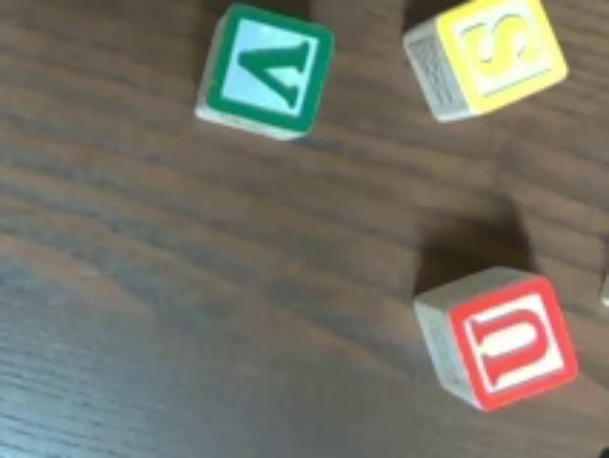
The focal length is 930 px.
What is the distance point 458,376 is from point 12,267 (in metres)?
0.13

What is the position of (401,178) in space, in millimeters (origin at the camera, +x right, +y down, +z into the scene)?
(28, -16, 299)

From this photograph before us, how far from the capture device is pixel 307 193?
0.29 m

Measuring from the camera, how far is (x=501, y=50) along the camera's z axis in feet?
0.89

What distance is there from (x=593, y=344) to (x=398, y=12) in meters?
0.12

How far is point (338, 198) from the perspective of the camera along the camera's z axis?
29.5 cm

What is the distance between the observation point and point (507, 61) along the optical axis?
0.893 ft

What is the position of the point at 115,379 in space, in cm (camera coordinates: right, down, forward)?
(-5.8, 4.6, 28.2)

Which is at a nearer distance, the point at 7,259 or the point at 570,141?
the point at 7,259

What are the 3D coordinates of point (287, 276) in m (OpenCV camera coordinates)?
(-0.007, 0.014, 0.292)

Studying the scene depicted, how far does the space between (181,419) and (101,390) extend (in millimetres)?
26

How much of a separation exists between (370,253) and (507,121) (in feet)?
0.20

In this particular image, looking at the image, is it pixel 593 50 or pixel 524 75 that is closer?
pixel 524 75

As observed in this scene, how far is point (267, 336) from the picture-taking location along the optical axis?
29.1 cm

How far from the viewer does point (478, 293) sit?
0.28 m

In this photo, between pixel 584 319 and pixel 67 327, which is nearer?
pixel 67 327

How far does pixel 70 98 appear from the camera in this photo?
276 millimetres

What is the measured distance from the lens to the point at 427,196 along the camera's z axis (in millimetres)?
300

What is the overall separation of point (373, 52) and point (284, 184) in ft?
0.16

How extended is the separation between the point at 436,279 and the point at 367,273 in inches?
0.85

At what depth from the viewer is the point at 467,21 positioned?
269 millimetres
